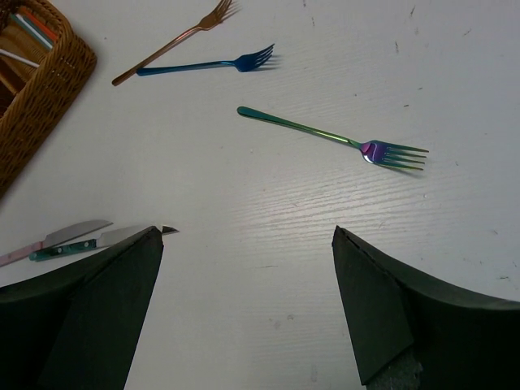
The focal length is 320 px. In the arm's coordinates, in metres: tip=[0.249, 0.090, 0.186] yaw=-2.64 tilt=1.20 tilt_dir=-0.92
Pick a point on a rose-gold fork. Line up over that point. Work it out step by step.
Rose-gold fork: at (215, 18)
Going straight down, the gripper lands at: (318, 265)
Gap right in the picture ≈ -0.119 m
Gap up in the picture ≈ 0.328 m
Picture right, in the arm's axes = (cos(yaw), sin(yaw)) = (cos(-2.64), sin(-2.64)) = (-0.877, -0.481)
Picture up, in the arm's axes = (-sin(yaw), cos(yaw)) = (0.481, -0.877)
Move = gap right × picture right + gap up × picture up = -0.119 × (-0.877, -0.481) + 0.328 × (0.481, -0.877) = (0.262, -0.230) m
New position = tip + move = (0.249, 0.090) + (0.262, -0.230) = (0.511, -0.140) m
Length of the move = √(0.262² + (-0.230)²) = 0.349 m
Lined up before the move (within 0.02 m)? 0.349 ≥ 0.02, so no
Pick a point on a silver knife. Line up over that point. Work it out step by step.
Silver knife: at (67, 249)
Going straight down, the gripper lands at: (318, 265)
Gap right in the picture ≈ -0.323 m
Gap up in the picture ≈ 0.027 m
Picture right, in the arm's axes = (cos(yaw), sin(yaw)) = (cos(-2.64), sin(-2.64)) = (-0.877, -0.481)
Picture up, in the arm's axes = (-sin(yaw), cos(yaw)) = (0.481, -0.877)
Move = gap right × picture right + gap up × picture up = -0.323 × (-0.877, -0.481) + 0.027 × (0.481, -0.877) = (0.296, 0.132) m
New position = tip + move = (0.249, 0.090) + (0.296, 0.132) = (0.545, 0.222) m
Length of the move = √(0.296² + 0.132²) = 0.324 m
Lined up before the move (within 0.02 m)? 0.324 ≥ 0.02, so no
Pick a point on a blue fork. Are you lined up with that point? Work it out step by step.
Blue fork: at (248, 62)
Going straight down, the gripper lands at: (318, 265)
Gap right in the picture ≈ -0.073 m
Gap up in the picture ≈ 0.245 m
Picture right, in the arm's axes = (cos(yaw), sin(yaw)) = (cos(-2.64), sin(-2.64)) = (-0.877, -0.481)
Picture up, in the arm's axes = (-sin(yaw), cos(yaw)) = (0.481, -0.877)
Move = gap right × picture right + gap up × picture up = -0.073 × (-0.877, -0.481) + 0.245 × (0.481, -0.877) = (0.182, -0.180) m
New position = tip + move = (0.249, 0.090) + (0.182, -0.180) = (0.431, -0.090) m
Length of the move = √(0.182² + (-0.180)²) = 0.256 m
Lined up (within 0.02 m)? 0.256 ≥ 0.02, so no
